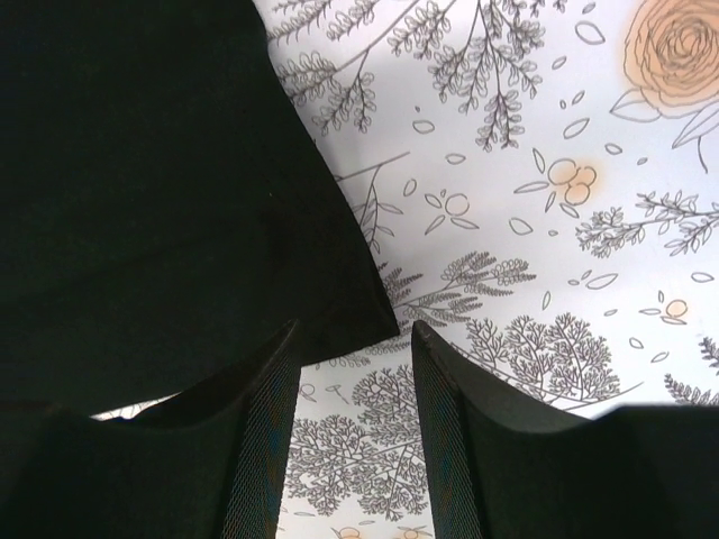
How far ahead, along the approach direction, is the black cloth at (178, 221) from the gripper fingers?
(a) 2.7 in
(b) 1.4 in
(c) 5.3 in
(b) 1.4 in

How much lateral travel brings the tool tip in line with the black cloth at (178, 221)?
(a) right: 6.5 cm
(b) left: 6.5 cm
(b) left: 6.5 cm

